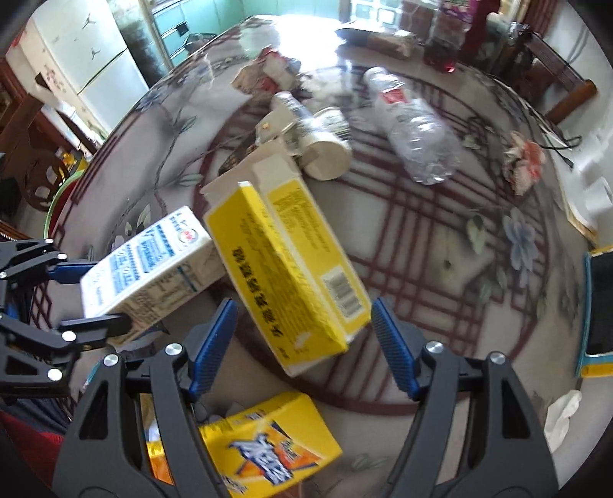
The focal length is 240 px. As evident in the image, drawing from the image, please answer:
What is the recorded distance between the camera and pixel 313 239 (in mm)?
140

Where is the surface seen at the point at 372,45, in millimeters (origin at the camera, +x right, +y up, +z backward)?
(119, 345, -297)

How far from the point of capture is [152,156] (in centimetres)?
23.2

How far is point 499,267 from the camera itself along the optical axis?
0.178m

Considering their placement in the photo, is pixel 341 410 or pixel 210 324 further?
pixel 341 410

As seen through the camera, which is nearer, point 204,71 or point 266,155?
point 266,155

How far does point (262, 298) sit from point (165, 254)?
0.072m

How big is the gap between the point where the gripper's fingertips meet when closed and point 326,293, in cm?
1.3

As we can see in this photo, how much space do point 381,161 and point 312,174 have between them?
2.89 inches

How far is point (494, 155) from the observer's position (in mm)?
226

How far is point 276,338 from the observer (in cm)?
12.5

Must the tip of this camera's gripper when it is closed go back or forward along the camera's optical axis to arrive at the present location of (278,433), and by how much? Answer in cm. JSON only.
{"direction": "back", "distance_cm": 2.6}

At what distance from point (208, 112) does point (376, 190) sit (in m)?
0.227

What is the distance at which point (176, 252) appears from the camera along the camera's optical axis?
0.450 feet

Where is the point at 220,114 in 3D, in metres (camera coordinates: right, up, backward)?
(-0.105, 0.156, -0.249)

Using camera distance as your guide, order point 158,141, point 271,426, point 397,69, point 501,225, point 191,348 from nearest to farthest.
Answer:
1. point 191,348
2. point 271,426
3. point 501,225
4. point 158,141
5. point 397,69

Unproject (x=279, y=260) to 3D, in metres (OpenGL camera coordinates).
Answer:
(-0.013, -0.010, -0.119)

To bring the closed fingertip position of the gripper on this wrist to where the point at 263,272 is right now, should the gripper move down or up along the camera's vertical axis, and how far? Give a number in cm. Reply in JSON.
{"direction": "up", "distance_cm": 2.0}

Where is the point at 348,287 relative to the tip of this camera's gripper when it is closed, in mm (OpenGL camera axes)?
(25, 8, -9)

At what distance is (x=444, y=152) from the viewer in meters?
0.164

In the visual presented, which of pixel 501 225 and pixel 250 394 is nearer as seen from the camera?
pixel 250 394

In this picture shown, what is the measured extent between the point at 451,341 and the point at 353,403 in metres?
0.096

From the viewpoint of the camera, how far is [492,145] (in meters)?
0.232

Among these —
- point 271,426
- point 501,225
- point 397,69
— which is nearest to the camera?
point 271,426

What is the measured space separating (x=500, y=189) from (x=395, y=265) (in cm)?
18.3

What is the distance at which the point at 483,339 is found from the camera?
0.512 feet

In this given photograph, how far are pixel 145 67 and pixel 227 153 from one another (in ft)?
6.339
